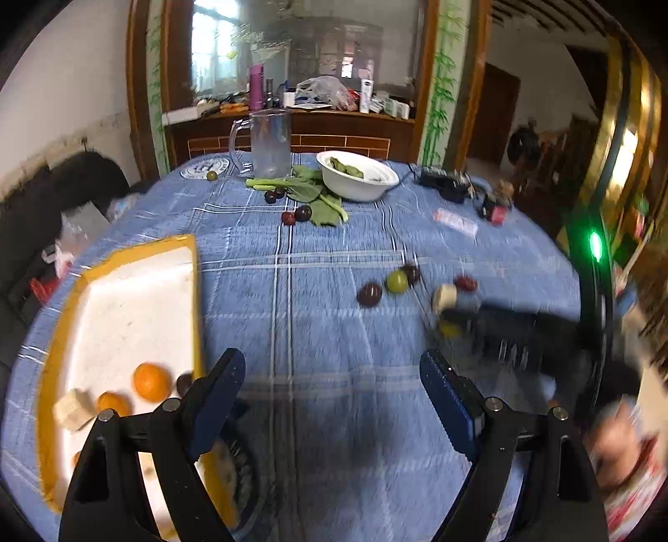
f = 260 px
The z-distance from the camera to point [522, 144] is 86 inches.
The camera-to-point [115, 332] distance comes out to 8 inches.
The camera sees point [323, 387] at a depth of 8 inches.
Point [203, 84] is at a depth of 38 inches.
